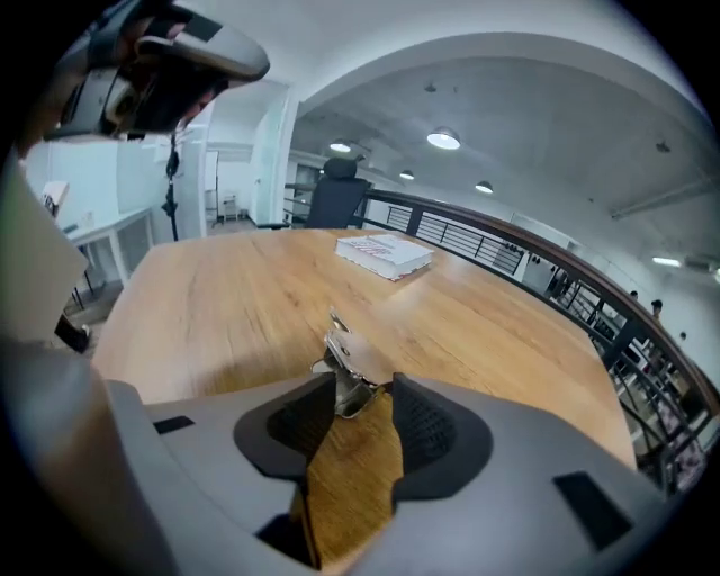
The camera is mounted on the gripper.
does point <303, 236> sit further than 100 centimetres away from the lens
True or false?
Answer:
false
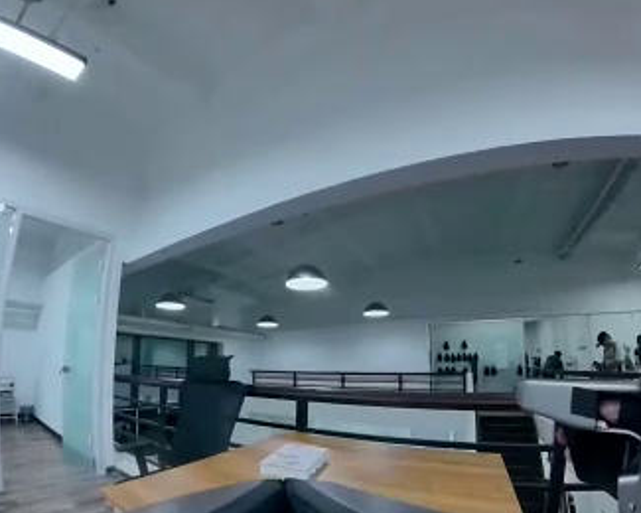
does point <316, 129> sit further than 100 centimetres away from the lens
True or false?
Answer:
true
